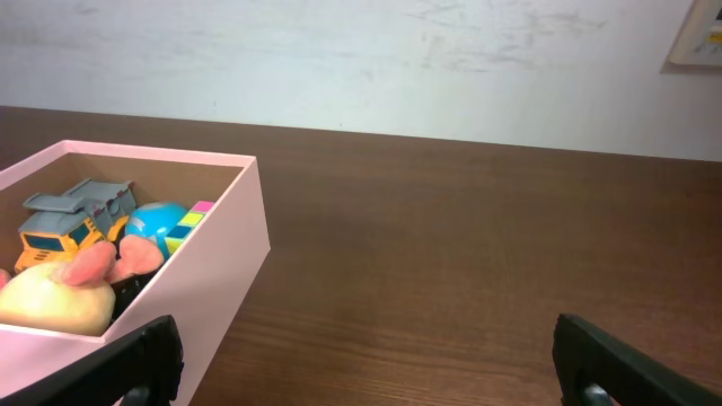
Along the approach direction, how far is the toy at (x=156, y=218) past the fingertips? (in millimetres) Format: JSON
=> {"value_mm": 206}
Is it a move to the right to line the TCP up with the toy at (x=156, y=218)? Format: JSON
=> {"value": false}
